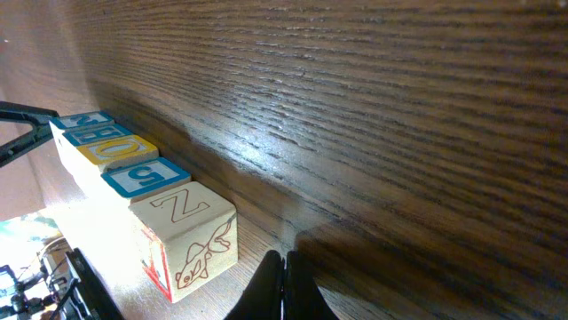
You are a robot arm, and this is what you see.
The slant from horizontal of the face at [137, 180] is 89 degrees.
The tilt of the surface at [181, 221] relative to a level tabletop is 89 degrees.
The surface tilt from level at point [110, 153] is 89 degrees.
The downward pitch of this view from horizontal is 44 degrees.
